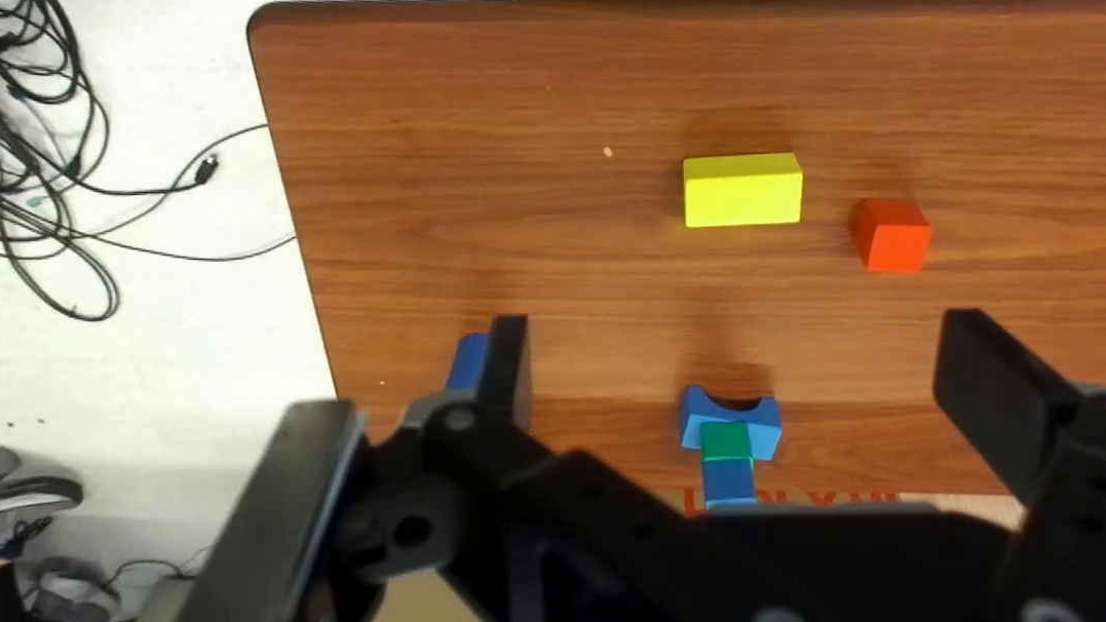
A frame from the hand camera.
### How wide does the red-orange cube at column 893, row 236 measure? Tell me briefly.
The red-orange cube at column 893, row 236 measures 4.3 cm across.

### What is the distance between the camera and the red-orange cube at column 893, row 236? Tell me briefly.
The red-orange cube at column 893, row 236 has a depth from the camera of 40.3 cm.

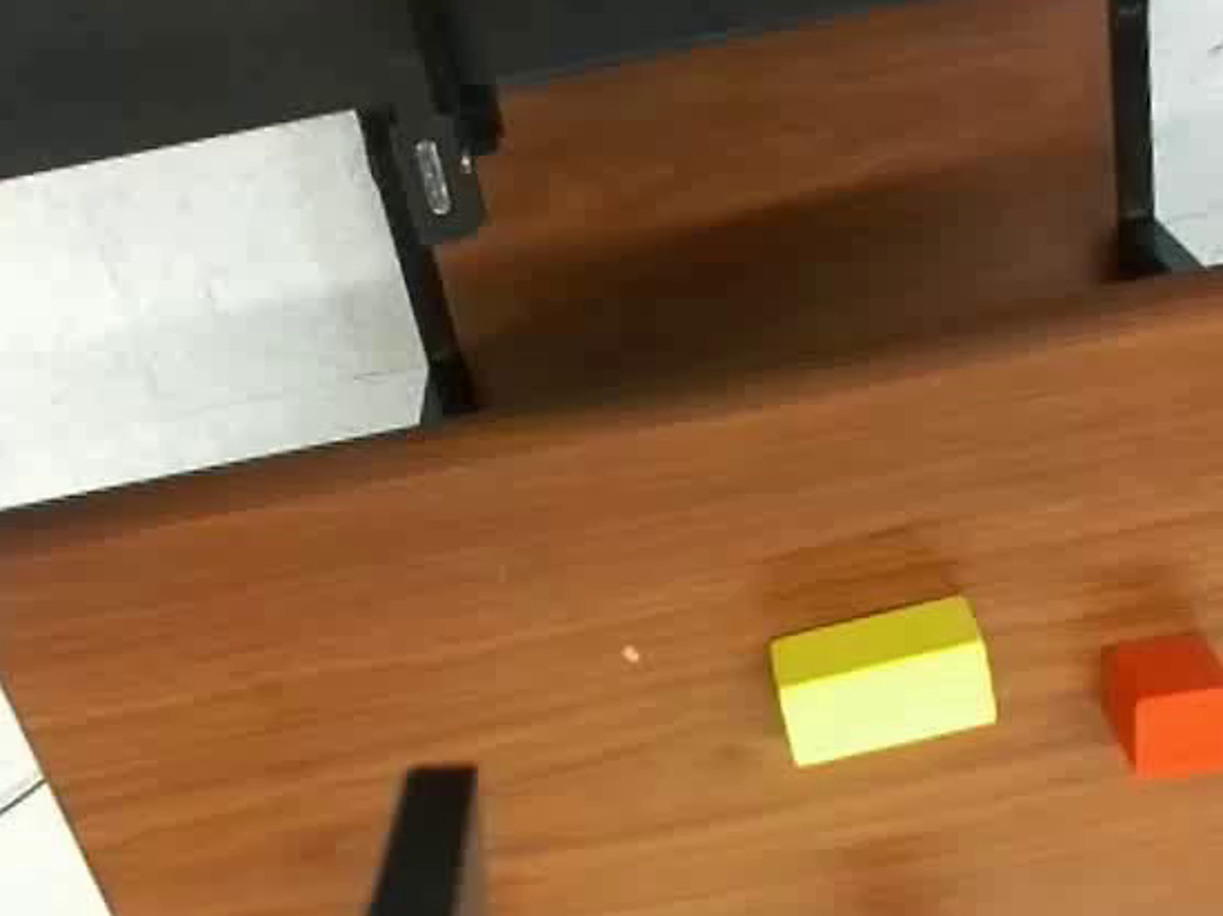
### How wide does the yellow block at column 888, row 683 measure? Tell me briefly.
The yellow block at column 888, row 683 measures 4.0 cm across.

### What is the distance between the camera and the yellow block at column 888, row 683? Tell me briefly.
The yellow block at column 888, row 683 has a depth from the camera of 47.7 cm.

